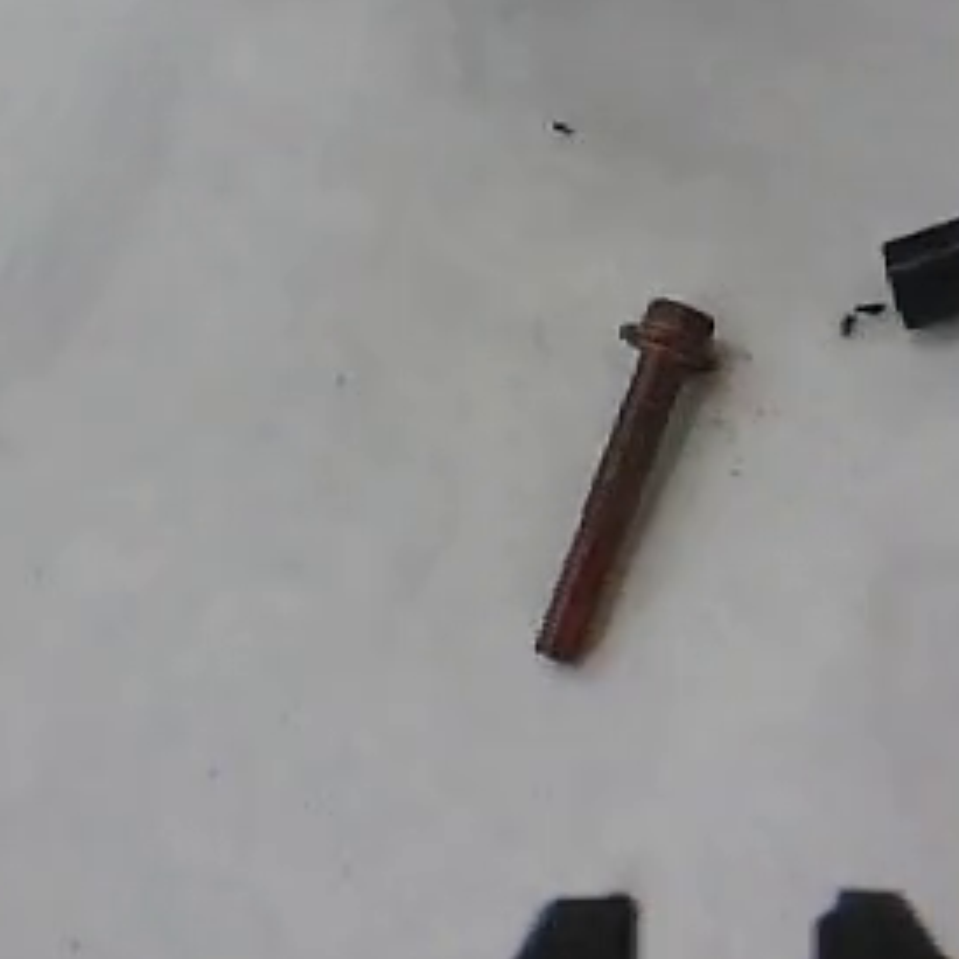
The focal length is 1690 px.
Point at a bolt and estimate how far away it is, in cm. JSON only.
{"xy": [670, 337], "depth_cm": 33.5}
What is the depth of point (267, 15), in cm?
41.1
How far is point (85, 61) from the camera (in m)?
0.43
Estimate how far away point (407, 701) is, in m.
0.34
